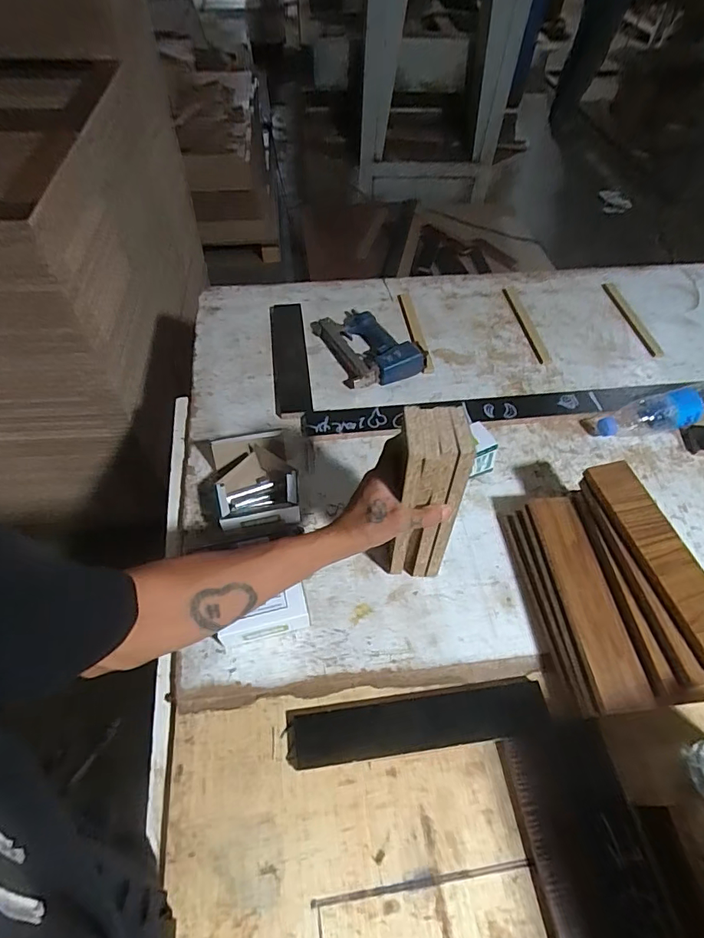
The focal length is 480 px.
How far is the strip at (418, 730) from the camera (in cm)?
55.4
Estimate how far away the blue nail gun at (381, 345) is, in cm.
90.3
